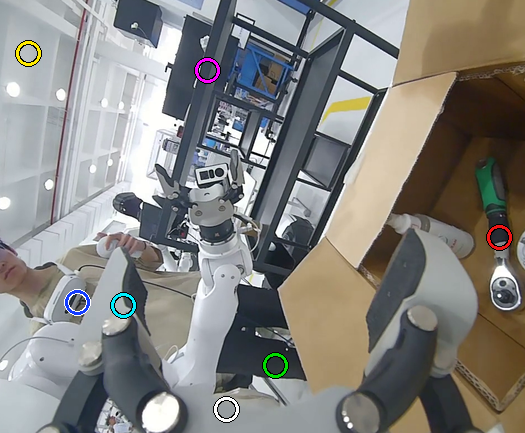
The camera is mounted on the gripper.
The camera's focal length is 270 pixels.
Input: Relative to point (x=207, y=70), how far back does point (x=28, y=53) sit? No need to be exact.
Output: 283 cm.
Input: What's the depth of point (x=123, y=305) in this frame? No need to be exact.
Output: 9 cm.
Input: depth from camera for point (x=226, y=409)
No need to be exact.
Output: 6 cm.
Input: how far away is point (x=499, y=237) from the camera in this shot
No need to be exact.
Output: 30 cm.
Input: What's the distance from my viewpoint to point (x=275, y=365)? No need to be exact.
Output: 97 cm.
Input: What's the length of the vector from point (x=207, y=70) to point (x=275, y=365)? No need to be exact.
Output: 98 cm.
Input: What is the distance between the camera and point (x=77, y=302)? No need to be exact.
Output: 83 cm.
